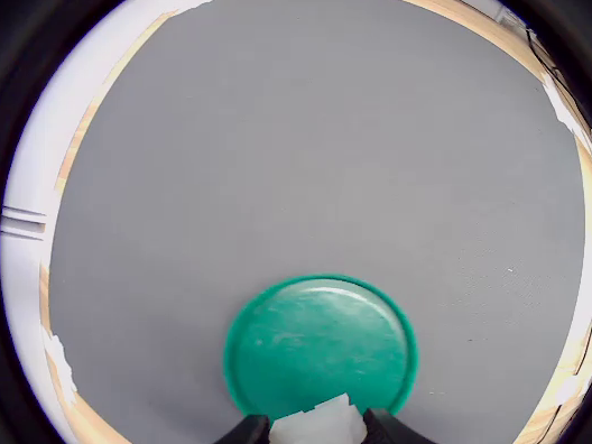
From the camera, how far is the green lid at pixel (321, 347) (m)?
Depth: 0.124 metres.
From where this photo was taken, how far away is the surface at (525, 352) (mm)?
That's 112 millimetres.
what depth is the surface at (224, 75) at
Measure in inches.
About 6.1 inches from the camera.
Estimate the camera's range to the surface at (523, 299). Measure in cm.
Depth: 11.8 centimetres.
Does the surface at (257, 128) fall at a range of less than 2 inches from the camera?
No
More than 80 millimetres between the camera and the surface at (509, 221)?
Yes
